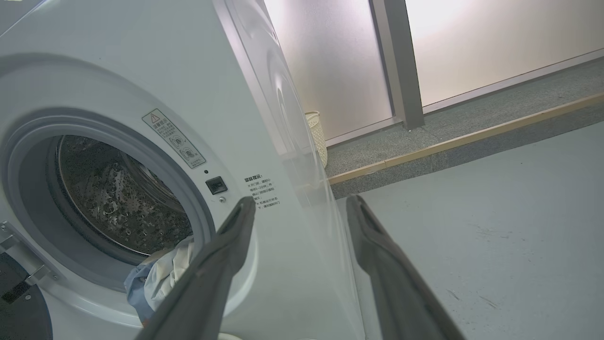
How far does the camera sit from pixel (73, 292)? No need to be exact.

About 439 mm from the camera.

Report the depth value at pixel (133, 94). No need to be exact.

It's about 263 mm away.

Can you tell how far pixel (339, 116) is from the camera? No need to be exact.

1234 mm, roughly.

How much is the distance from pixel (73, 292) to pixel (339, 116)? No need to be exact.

They're about 1154 mm apart.

